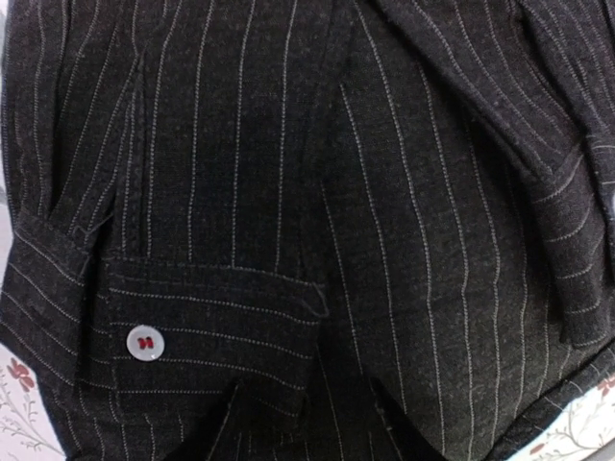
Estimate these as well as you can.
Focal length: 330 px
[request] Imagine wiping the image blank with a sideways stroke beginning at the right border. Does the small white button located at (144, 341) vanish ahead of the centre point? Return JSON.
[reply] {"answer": "no"}
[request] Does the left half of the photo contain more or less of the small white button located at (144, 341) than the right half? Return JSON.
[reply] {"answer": "more"}
